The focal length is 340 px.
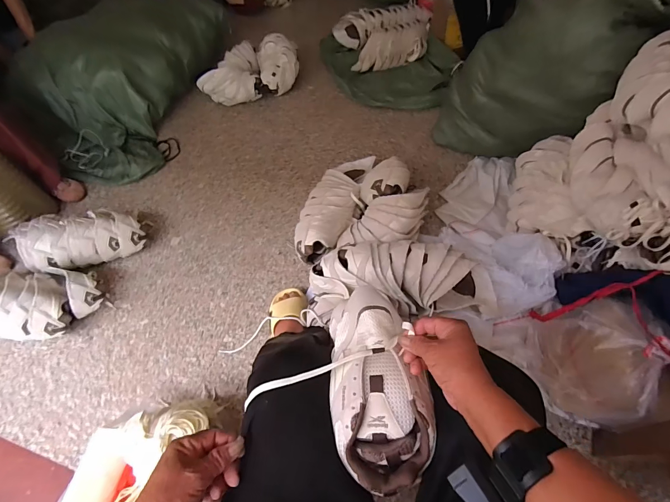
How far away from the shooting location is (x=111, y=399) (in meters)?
0.871

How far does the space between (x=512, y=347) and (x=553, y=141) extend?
578 mm

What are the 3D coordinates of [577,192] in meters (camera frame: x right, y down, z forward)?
(0.514, -0.124, 0.733)

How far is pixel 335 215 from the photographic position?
3.293ft

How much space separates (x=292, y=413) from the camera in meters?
0.396

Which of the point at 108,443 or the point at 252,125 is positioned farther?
the point at 252,125

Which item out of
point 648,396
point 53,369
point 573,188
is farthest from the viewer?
point 53,369

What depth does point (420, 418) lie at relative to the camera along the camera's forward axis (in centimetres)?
36.9

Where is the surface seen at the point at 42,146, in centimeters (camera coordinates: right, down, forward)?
(-111.1, -39.8, 131.1)

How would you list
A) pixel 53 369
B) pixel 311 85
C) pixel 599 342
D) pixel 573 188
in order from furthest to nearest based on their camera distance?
pixel 311 85
pixel 53 369
pixel 573 188
pixel 599 342

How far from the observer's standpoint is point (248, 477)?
0.378 meters

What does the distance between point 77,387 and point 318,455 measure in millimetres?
845

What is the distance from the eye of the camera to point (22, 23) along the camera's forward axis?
150.1cm

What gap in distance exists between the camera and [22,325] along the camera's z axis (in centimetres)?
89.5

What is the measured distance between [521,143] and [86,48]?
155.6 centimetres

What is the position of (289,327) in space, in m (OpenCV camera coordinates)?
(-0.113, 0.190, 0.858)

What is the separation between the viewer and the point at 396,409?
0.378 meters

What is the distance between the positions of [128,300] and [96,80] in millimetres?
889

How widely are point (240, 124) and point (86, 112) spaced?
0.600 metres

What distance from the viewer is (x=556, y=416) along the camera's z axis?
29.59 inches

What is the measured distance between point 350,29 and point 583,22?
1.246 metres

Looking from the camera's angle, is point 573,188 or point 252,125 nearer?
point 573,188
